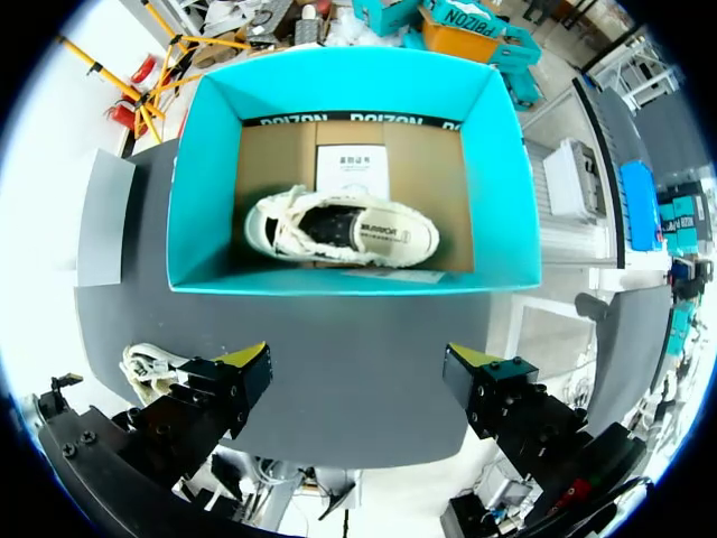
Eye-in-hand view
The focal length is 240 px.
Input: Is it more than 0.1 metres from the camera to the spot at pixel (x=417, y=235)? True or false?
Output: True.
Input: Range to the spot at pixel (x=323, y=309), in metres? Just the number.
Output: 0.350
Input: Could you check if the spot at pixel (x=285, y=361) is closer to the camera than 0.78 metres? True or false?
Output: True.
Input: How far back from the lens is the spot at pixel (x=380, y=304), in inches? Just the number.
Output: 13.8
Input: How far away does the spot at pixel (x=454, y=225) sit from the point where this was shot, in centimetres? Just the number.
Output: 34.8
